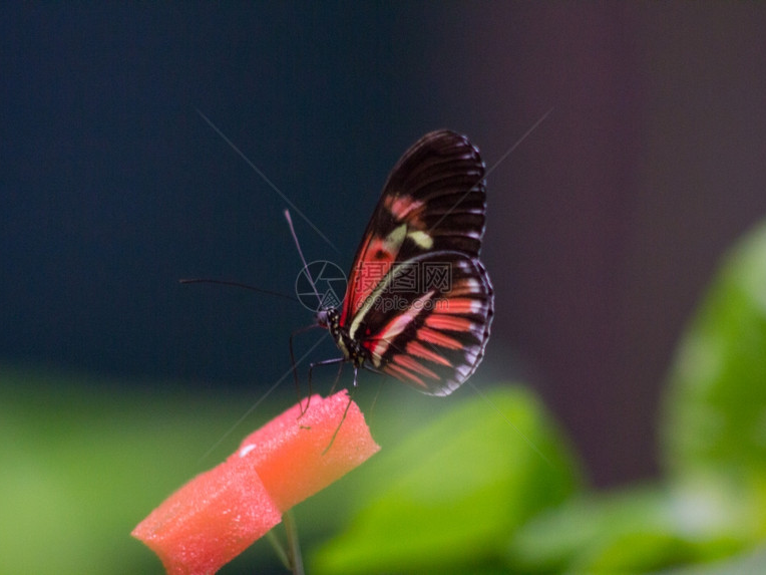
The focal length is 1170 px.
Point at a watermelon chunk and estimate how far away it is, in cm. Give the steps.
Position in the image: (306, 449)
Opposite edges: (258, 473), (364, 420)
Size in pixels = √((364 - 258)² + (473 - 420)²) = 119 px
Actual size ≈ 1.5 cm
Distance from the camera = focal length · actual size / size in pixels = 1170 · 1.5 / 119 = 14.7 cm
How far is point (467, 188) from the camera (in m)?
0.199
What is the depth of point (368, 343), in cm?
19.2
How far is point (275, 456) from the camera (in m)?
0.148
